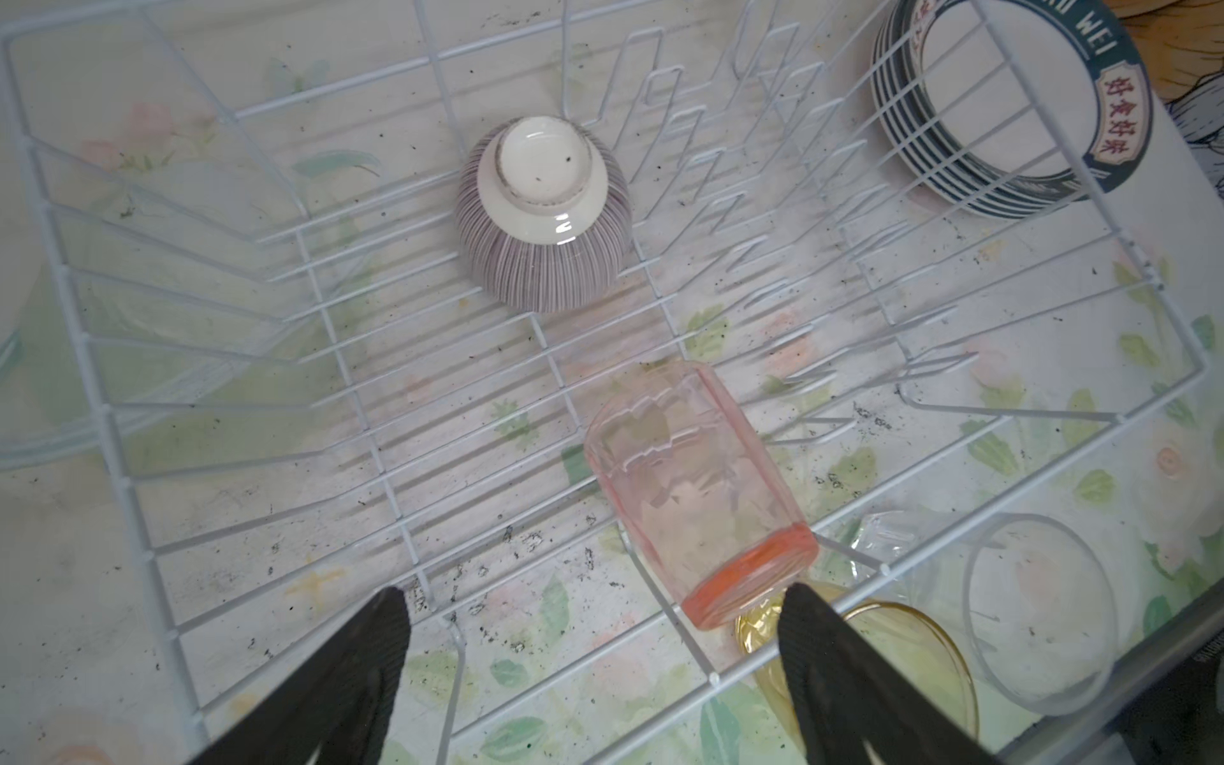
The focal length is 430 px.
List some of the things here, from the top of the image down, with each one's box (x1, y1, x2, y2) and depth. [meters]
white wire dish rack: [3, 0, 1205, 762], 0.263 m
striped ceramic bowl: [456, 116, 632, 312], 0.222 m

